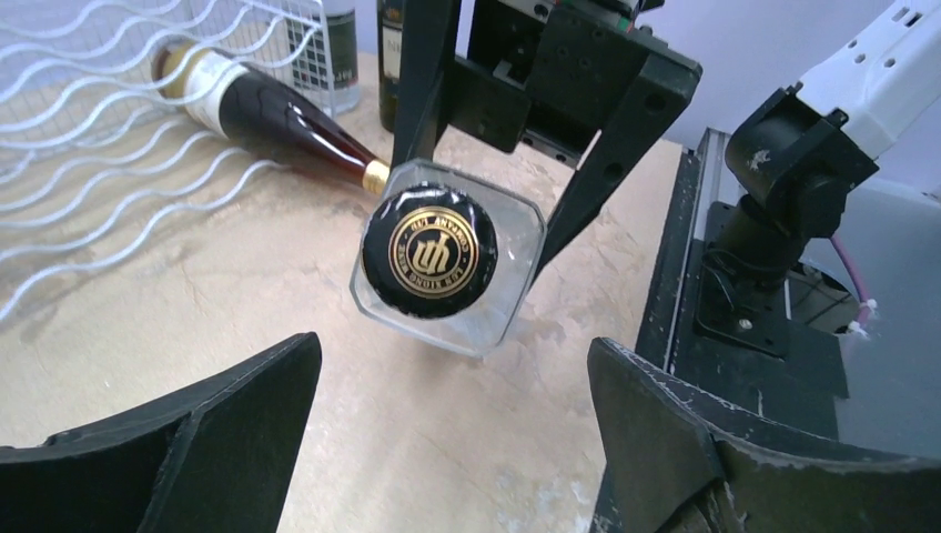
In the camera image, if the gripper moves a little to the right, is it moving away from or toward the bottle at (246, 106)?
away from

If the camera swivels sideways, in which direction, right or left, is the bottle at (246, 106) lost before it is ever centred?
right

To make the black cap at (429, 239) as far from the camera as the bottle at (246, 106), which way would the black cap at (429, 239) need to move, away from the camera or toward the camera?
away from the camera

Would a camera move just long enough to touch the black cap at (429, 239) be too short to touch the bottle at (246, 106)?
yes

